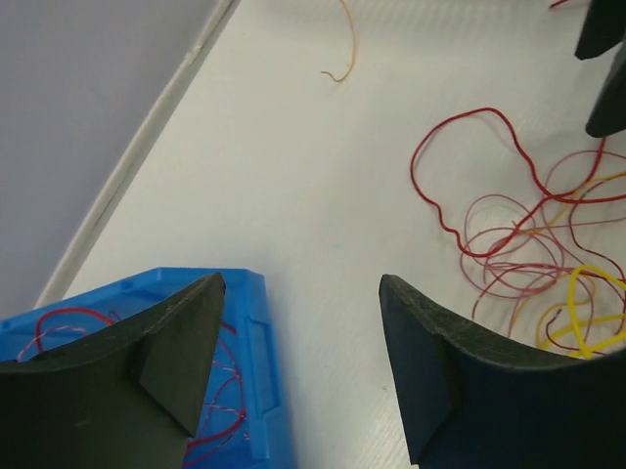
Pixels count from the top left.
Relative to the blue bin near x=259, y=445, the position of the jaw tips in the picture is higher.
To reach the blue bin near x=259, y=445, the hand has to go left.
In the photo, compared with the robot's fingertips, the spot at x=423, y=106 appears higher.
